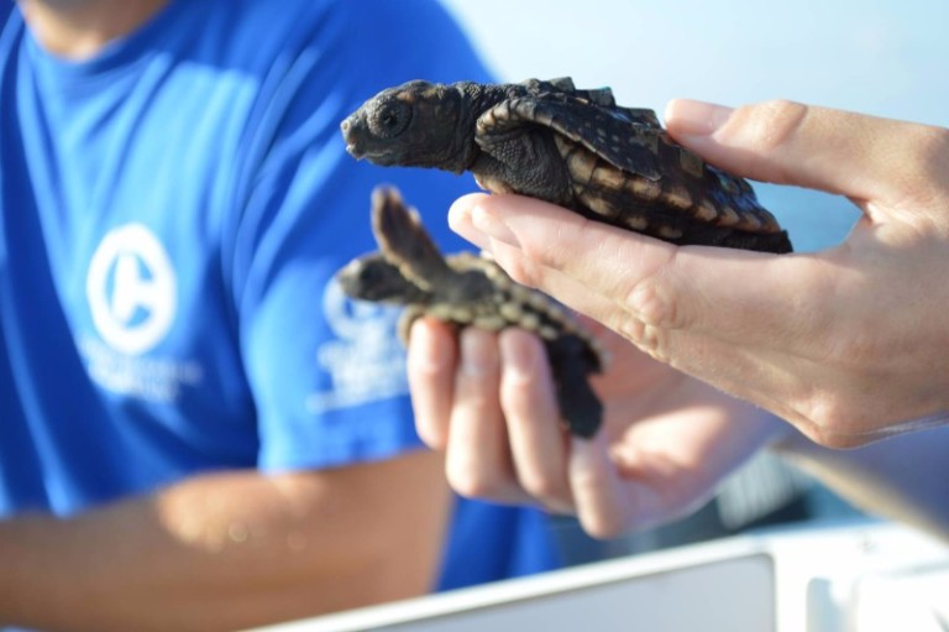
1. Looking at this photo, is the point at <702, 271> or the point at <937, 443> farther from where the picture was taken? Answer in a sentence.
Of the point at <702, 271> and the point at <937, 443>, the more remote from the camera is the point at <937, 443>.
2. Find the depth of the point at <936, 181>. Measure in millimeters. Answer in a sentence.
The point at <936, 181> lies at roughly 286 millimetres from the camera.
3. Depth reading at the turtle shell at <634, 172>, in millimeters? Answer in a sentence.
Measured from the camera, the turtle shell at <634, 172> is 297 millimetres away.
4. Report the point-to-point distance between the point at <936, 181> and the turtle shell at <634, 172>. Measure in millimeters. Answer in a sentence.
The turtle shell at <634, 172> lies at a distance from the point at <936, 181> of about 55 millimetres.
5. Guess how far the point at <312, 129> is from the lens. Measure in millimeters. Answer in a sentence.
The distance from the camera to the point at <312, 129> is 428 millimetres.
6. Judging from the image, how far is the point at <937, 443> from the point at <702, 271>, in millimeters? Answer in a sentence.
From the point at <937, 443> to the point at <702, 271> it is 186 millimetres.
